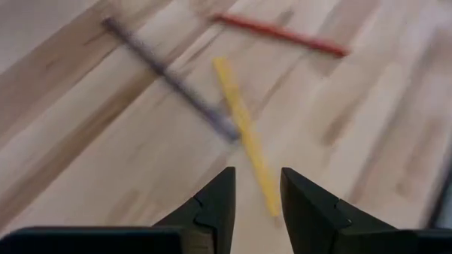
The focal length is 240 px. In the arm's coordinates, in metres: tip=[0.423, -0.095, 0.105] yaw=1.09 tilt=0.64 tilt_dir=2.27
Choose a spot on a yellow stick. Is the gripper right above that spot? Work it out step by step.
Yellow stick: at (241, 116)
Spot straight below the gripper: (216, 188)
Offset right in the picture ≈ 0.023 m
Offset up in the picture ≈ 0.070 m
Picture right, in the arm's axes = (cos(yaw), sin(yaw)) = (cos(1.09), sin(1.09)) = (0.462, 0.887)
Picture up, in the arm's axes = (-sin(yaw), cos(yaw)) = (-0.887, 0.462)
Move = offset right × picture right + offset up × picture up = 0.023 × (0.462, 0.887) + 0.070 × (-0.887, 0.462) = (-0.051, 0.053) m
Goal = tip + move = (0.423, -0.095) + (-0.051, 0.053) = (0.372, -0.042) m
Distance to move = √((-0.051)² + 0.053²) = 0.074 m
Lined up (within 0.02 m)? 0.074 ≥ 0.02, so no
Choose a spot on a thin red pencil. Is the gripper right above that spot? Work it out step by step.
Thin red pencil: at (267, 29)
Spot straight below the gripper: (216, 188)
Offset right in the picture ≈ 0.053 m
Offset up in the picture ≈ 0.171 m
Picture right, in the arm's axes = (cos(yaw), sin(yaw)) = (cos(1.09), sin(1.09)) = (0.462, 0.887)
Picture up, in the arm's axes = (-sin(yaw), cos(yaw)) = (-0.887, 0.462)
Move = offset right × picture right + offset up × picture up = 0.053 × (0.462, 0.887) + 0.171 × (-0.887, 0.462) = (-0.127, 0.126) m
Goal = tip + move = (0.423, -0.095) + (-0.127, 0.126) = (0.296, 0.031) m
Distance to move = √((-0.127)² + 0.126²) = 0.179 m
Lined up (within 0.02 m)? 0.179 ≥ 0.02, so no
